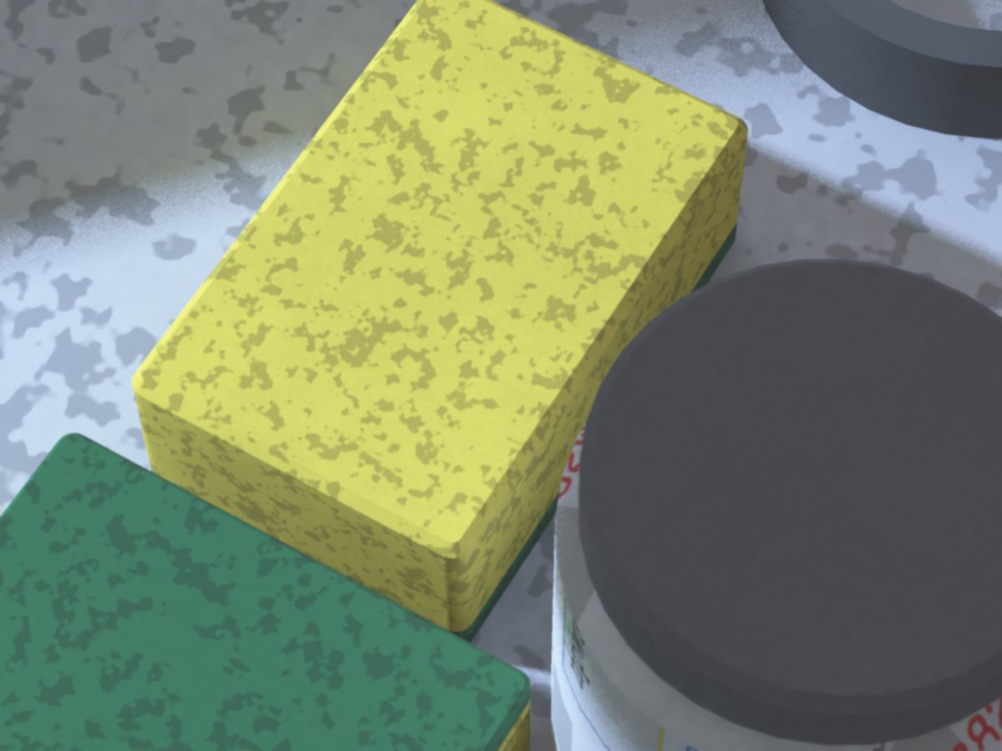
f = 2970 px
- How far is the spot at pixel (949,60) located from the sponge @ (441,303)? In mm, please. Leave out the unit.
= 119
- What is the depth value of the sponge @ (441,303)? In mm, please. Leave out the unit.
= 533
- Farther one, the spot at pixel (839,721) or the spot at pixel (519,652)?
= spot at pixel (519,652)
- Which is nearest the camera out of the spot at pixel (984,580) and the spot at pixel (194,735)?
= spot at pixel (984,580)
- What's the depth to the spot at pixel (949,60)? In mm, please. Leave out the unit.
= 578
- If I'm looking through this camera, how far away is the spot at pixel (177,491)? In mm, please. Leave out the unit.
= 516
